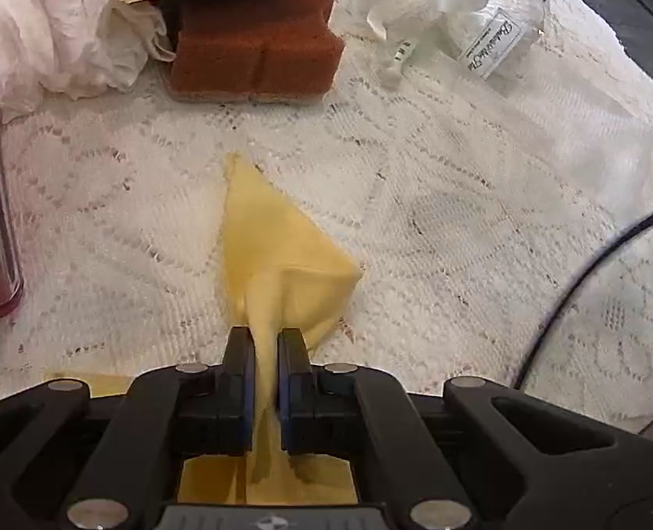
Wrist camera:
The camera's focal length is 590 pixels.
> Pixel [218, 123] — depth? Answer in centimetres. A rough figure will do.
Depth: 21 cm.
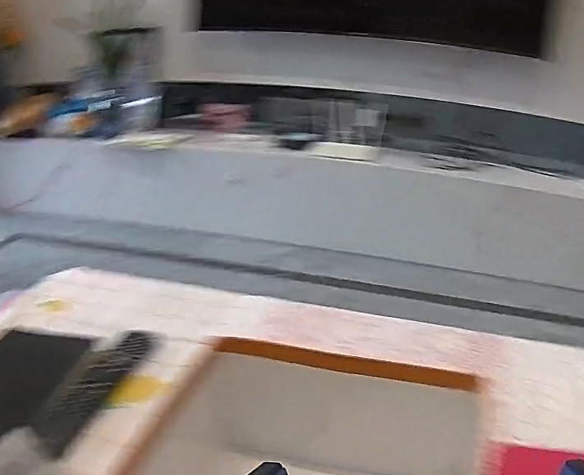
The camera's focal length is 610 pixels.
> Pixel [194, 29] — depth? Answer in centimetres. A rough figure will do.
Depth: 204 cm.
